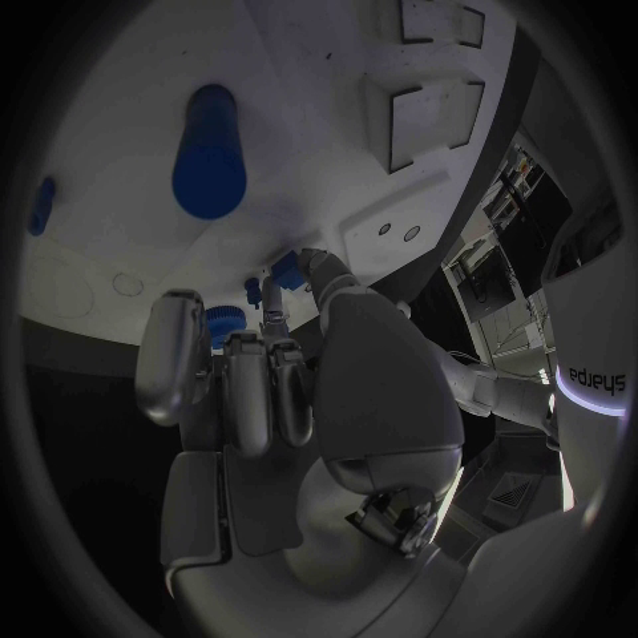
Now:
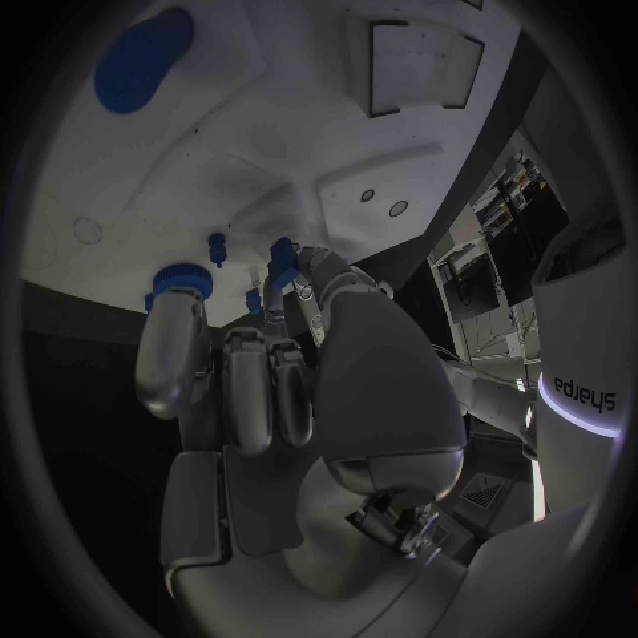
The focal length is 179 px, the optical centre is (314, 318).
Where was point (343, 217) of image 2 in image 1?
[364, 250]
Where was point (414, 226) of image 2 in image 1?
[426, 244]
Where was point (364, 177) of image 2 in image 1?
[382, 214]
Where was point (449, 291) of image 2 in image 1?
[465, 291]
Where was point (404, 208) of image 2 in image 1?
[417, 231]
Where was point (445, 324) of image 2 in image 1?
[463, 325]
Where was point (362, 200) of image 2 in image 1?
[380, 233]
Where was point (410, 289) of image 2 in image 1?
[424, 295]
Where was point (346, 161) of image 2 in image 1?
[365, 204]
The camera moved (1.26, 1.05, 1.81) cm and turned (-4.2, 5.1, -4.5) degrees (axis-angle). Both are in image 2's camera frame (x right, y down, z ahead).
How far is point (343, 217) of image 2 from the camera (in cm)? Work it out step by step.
Match in image 1: (364, 250)
Lens distortion: too large to triangulate
Estimated depth ≈ 15.3 cm
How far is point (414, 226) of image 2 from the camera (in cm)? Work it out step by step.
Match in image 1: (426, 244)
Lens distortion: too large to triangulate
Estimated depth ≈ 21.6 cm
